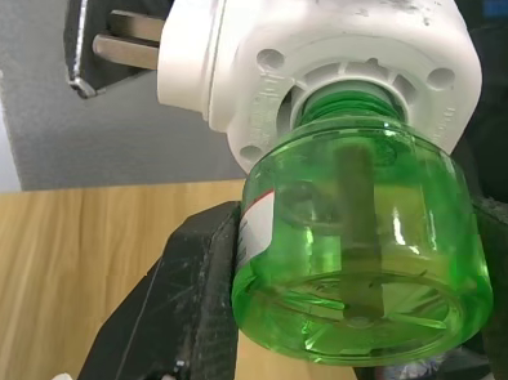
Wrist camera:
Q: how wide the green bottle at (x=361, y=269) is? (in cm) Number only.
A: 3.8
